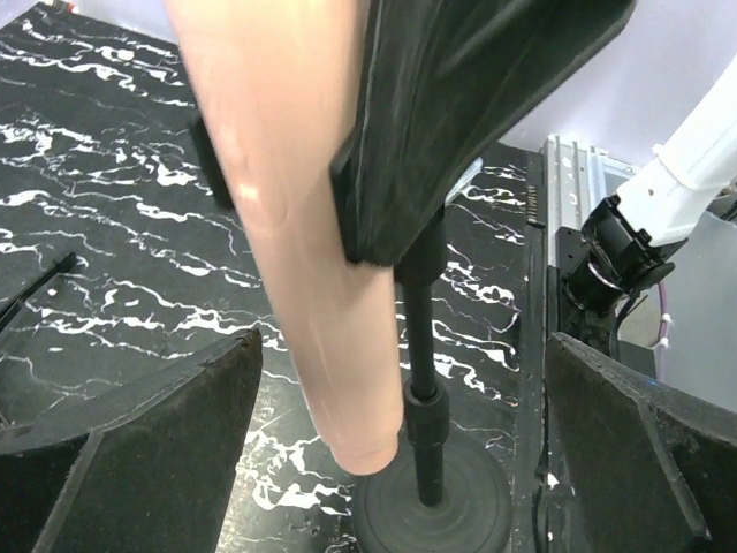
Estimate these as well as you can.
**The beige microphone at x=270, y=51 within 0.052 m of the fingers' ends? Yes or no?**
No

